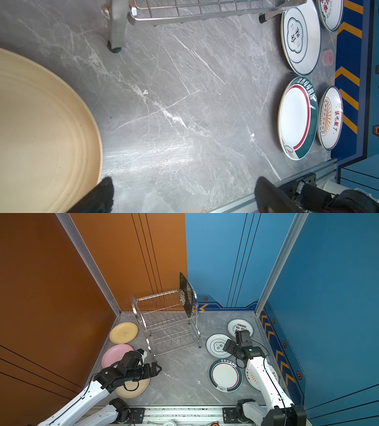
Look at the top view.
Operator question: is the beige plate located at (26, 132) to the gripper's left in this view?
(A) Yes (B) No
(A)
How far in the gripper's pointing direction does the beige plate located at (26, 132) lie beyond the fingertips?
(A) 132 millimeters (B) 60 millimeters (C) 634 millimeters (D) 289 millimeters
(B)
